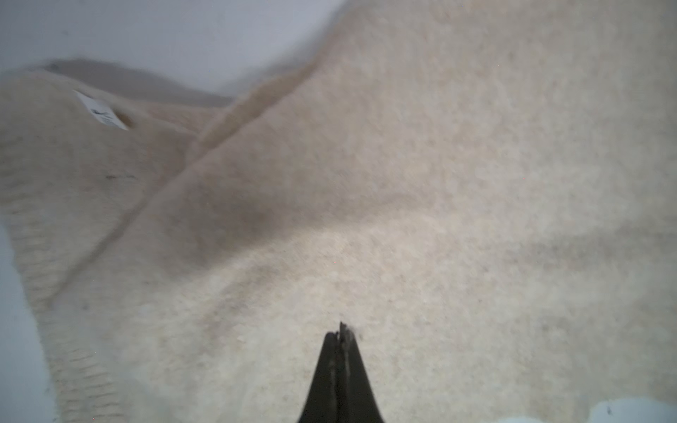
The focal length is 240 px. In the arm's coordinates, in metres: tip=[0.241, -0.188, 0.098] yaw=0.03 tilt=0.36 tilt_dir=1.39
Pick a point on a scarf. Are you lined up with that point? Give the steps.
Scarf: at (440, 183)
Going straight down, the gripper lands at: (329, 271)
Offset right in the image ≈ 0.077 m
Offset up in the image ≈ 0.057 m
Image right, in the arm's axes = (cos(yaw), sin(yaw)) = (cos(0.03), sin(0.03)) = (1.000, 0.030)
Image up, in the arm's axes = (-sin(yaw), cos(yaw)) = (-0.030, 1.000)
Move = offset right · image right + offset up · image up = 0.077 · (1.000, 0.030) + 0.057 · (-0.030, 1.000) = (0.075, 0.059) m
Target = tip + move = (0.241, -0.188) + (0.075, 0.059) = (0.316, -0.129) m
Distance to move = √(0.075² + 0.059²) = 0.095 m
Lined up (within 0.02 m)? 0.095 ≥ 0.02, so no
